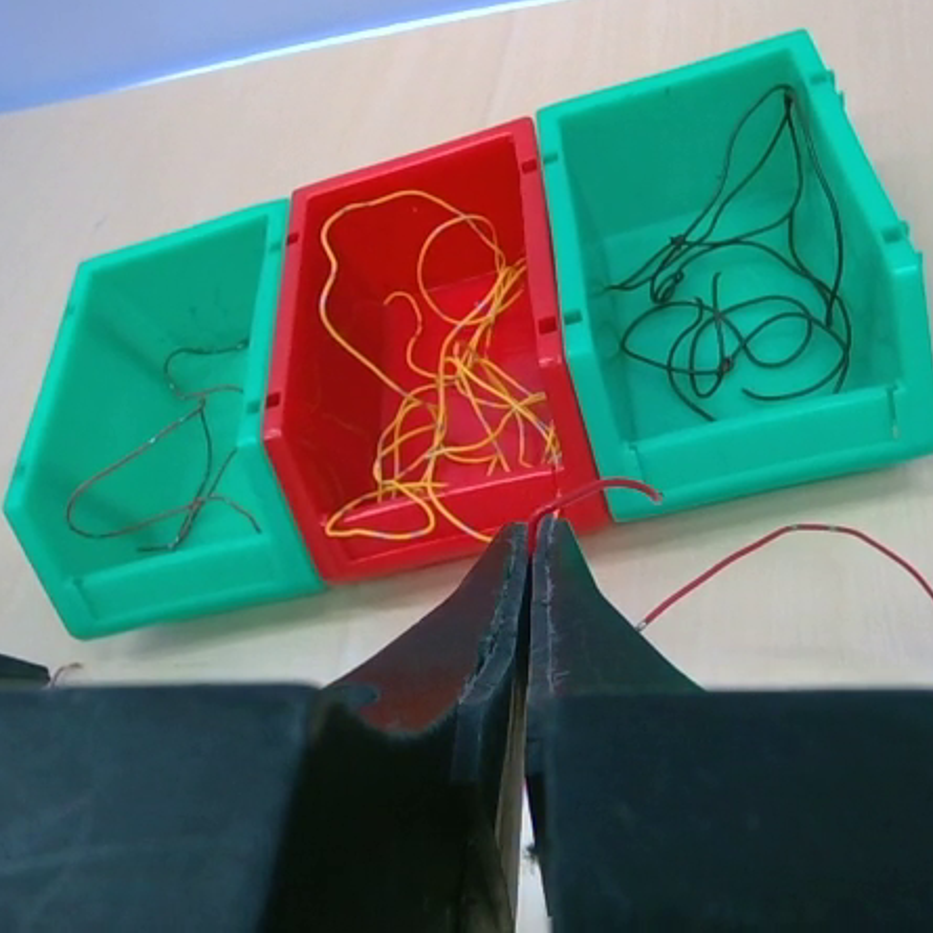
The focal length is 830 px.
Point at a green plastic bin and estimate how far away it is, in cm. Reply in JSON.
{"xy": [638, 156], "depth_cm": 37.3}
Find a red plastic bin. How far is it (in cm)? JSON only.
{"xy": [326, 407], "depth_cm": 34.5}
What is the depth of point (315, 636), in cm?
35.2
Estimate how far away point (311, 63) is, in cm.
60.4
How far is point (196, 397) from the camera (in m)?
0.444
